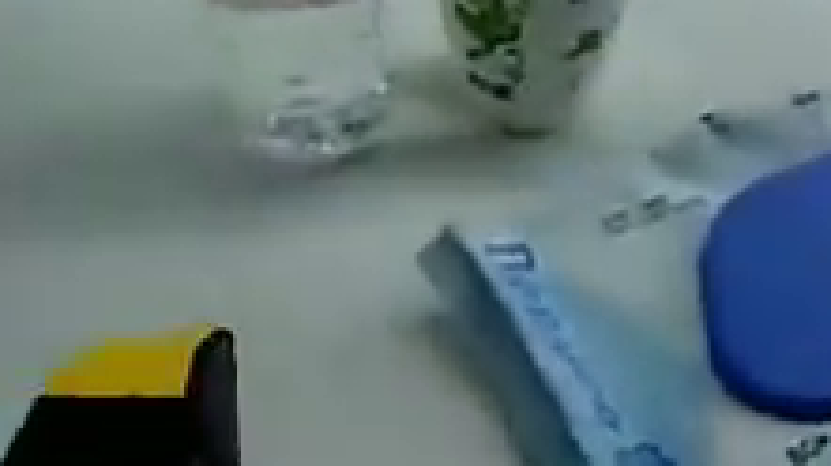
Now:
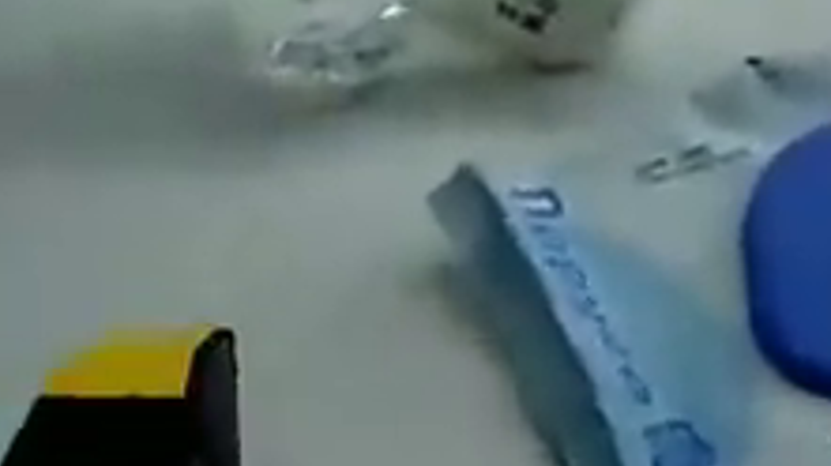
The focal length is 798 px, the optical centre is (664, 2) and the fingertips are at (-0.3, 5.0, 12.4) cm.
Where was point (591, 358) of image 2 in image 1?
[565, 393]
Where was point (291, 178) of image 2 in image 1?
[286, 239]
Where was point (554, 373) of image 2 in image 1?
[533, 408]
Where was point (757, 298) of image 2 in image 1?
[713, 332]
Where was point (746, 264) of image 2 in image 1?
[703, 302]
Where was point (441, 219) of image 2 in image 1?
[429, 275]
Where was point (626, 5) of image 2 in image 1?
[585, 71]
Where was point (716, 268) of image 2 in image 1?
[675, 307]
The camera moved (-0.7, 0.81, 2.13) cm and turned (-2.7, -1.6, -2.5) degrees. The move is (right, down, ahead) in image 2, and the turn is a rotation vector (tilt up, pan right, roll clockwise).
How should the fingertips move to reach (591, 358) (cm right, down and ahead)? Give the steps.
Same point in image 1: (565, 393)
Lens distortion: too large to triangulate
Estimated depth: about 14.4 cm
Right of the camera: about -1.4 cm
Down from the camera: about 6.9 cm
From the fingertips = (right, down, depth) - fingertips = (-1.4, 6.9, 14.4) - (-0.3, 5.0, 12.4) = (-1.1, 1.9, 2.0) cm
Would closing now pinch that exact spot? no
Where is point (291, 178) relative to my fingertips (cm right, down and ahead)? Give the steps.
Same point in image 1: (286, 239)
Lens distortion: too large to triangulate
Estimated depth: about 18.6 cm
Right of the camera: about -9.6 cm
Down from the camera: about 4.5 cm
From the fingertips = (right, down, depth) - fingertips = (-9.6, 4.5, 18.6) - (-0.3, 5.0, 12.4) = (-9.3, -0.5, 6.2) cm
Would closing now pinch that exact spot? no
